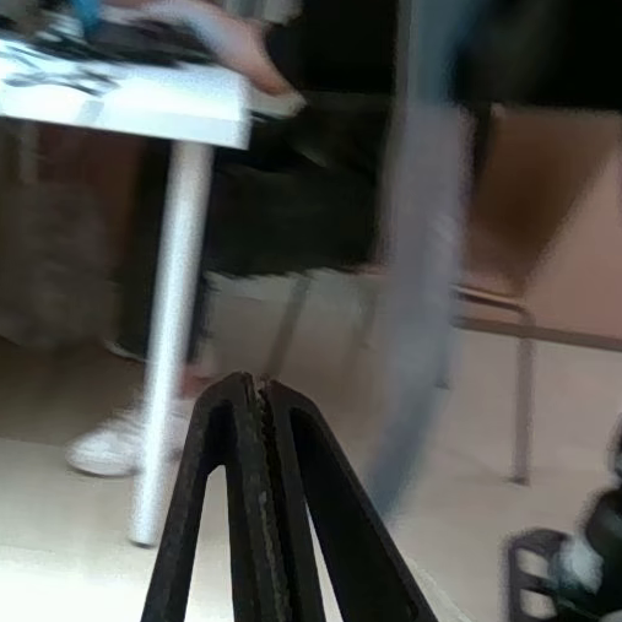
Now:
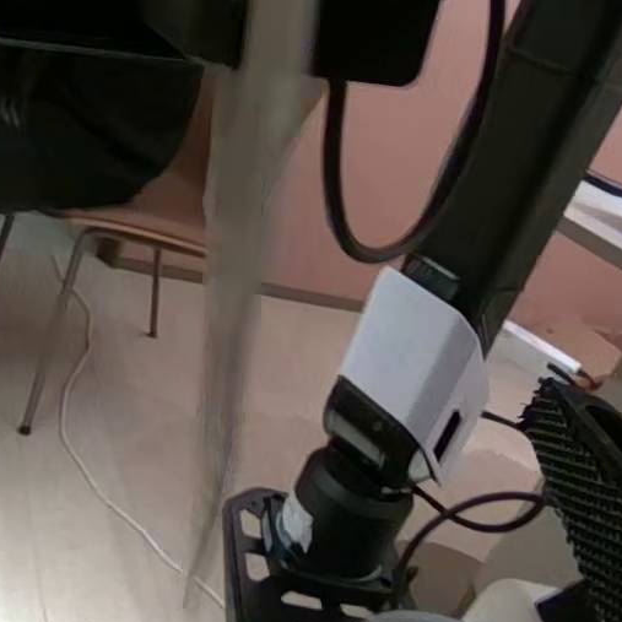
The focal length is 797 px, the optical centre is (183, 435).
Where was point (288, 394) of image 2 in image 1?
[598, 447]
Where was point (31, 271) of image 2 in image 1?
[326, 326]
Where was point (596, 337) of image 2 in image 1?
out of view
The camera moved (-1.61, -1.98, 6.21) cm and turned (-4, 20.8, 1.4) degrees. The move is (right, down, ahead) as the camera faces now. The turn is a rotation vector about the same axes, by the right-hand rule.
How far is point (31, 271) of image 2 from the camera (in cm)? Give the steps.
Same point in image 1: (326, 326)
Lens distortion: small
With the camera's turn undone = (326, 326) rotated by (4, -20.8, -1.4) degrees = (30, 268)
Disparity in y = 268 − 271 = -3 px, too small to triangulate
Estimated depth ≈ 206.6 cm
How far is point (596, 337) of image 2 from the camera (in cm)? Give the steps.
Same point in image 1: out of view, so can't triangulate
Estimated depth ≈ 297.0 cm
